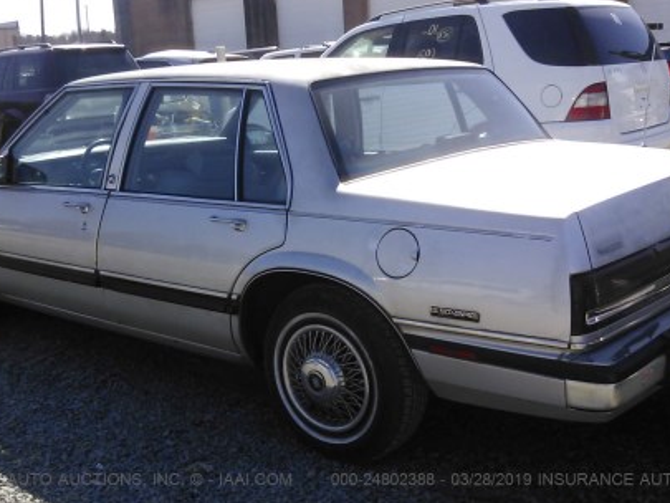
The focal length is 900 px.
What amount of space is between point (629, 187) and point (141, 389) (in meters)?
2.58

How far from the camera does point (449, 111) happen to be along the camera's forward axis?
4.29 m

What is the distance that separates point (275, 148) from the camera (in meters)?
3.78

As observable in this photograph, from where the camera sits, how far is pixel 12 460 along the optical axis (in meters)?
3.81

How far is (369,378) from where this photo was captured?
3451 millimetres

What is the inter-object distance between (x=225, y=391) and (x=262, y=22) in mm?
26383

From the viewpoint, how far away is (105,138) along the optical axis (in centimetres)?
459

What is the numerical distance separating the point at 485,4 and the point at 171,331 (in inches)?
190

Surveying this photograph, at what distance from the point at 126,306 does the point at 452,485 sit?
182 centimetres

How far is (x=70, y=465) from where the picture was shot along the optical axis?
3.75m

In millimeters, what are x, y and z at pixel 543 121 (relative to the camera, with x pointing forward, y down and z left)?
(7162, -1027, -1651)

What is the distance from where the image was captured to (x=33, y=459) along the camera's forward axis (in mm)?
3820

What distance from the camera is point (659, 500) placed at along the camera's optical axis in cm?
322

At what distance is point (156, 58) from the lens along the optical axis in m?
15.4

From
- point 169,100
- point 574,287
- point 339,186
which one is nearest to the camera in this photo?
point 574,287

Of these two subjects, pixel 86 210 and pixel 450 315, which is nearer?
pixel 450 315

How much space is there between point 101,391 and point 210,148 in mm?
1410

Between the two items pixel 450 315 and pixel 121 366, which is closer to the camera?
pixel 450 315

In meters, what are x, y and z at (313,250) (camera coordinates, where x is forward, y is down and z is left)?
(3.47, 0.00, 0.08)

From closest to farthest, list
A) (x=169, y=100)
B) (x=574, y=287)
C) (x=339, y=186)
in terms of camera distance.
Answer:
(x=574, y=287)
(x=339, y=186)
(x=169, y=100)

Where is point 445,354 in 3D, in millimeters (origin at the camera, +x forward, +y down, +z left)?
(3176, 367, -393)

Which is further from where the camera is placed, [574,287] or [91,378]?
[91,378]

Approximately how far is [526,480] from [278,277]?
1.26m
